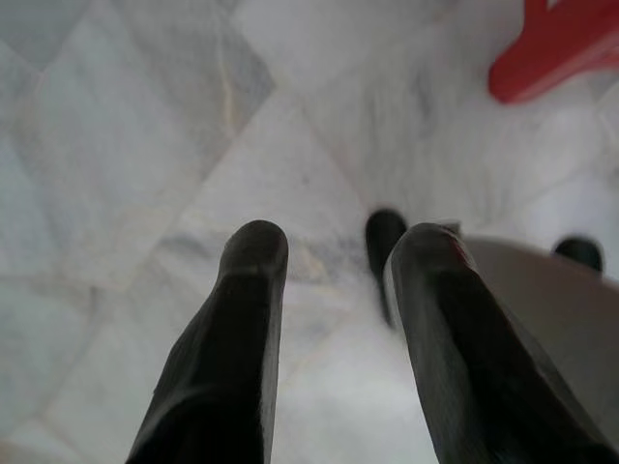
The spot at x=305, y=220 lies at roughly 25 inches from the camera.
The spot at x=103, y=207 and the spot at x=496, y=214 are 26 inches apart.
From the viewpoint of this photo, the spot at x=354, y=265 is 25 inches away.
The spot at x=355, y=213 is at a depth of 25 inches.
